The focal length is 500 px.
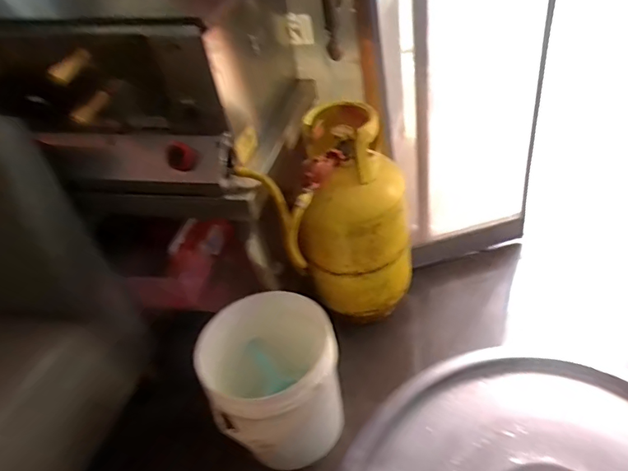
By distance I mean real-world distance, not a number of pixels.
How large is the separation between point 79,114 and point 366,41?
0.74 m

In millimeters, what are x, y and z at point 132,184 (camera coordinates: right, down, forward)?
(-423, -122, 1283)

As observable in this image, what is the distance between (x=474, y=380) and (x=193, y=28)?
87.5 centimetres

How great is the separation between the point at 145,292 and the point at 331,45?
82.6 centimetres

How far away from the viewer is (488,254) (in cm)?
174.2

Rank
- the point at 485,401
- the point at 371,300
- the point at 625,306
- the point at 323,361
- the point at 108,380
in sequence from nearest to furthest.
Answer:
the point at 485,401
the point at 323,361
the point at 108,380
the point at 371,300
the point at 625,306

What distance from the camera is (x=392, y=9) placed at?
74.34 inches

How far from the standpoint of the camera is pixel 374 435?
733 mm

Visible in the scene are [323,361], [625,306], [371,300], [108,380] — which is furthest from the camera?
[625,306]

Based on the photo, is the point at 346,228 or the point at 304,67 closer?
the point at 346,228

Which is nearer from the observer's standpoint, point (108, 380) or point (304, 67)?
point (108, 380)

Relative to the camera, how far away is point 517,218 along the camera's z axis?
1.69m

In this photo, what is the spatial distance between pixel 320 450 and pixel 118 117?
91.0 centimetres

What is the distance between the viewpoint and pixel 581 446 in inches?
26.68

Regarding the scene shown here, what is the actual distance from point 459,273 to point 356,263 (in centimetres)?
57.6

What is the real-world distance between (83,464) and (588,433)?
1.19m

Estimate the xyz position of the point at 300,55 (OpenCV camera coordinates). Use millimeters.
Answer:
(-31, -535, 1510)

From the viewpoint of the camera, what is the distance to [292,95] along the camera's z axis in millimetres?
1408

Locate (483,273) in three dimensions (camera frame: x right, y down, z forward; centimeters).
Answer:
(62.9, 14.1, 177.2)

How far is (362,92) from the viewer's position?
1.54 metres

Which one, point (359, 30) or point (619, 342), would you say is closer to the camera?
point (359, 30)

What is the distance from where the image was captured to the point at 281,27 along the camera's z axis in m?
1.44

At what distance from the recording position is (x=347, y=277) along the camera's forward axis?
1.39 meters
